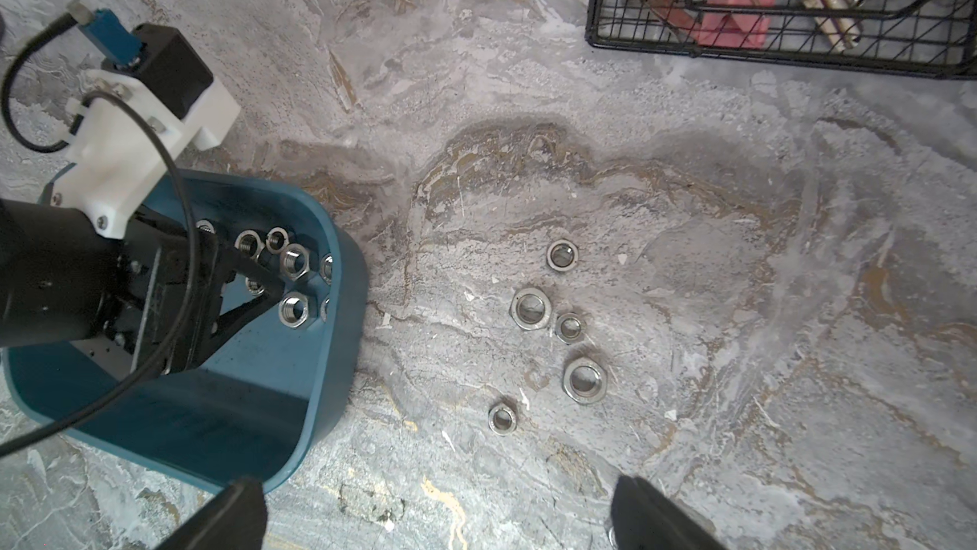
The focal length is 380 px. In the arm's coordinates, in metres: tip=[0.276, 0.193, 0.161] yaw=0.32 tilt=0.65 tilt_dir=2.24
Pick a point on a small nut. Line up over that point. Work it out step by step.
Small nut: pixel (560, 251)
Where the gripper would land: (504, 403)
Offset right in the image ~ 0.036 m
Offset up in the image ~ 0.087 m
Image right, in the arm's axes = (cos(yaw), sin(yaw)) = (cos(0.32), sin(0.32)) = (0.949, 0.315)
Image up, in the arm's axes = (-sin(yaw), cos(yaw)) = (-0.315, 0.949)
Move = offset right * image right + offset up * image up = 0.036 * (0.949, 0.315) + 0.087 * (-0.315, 0.949) = (0.007, 0.094) m
Target = tip + move = (0.276, 0.193) + (0.007, 0.094) = (0.283, 0.287) m
Distance to move = sqrt(0.007**2 + 0.094**2) = 0.094 m
Lined up before the move (within 0.02 m)? 0.094 >= 0.02, so no
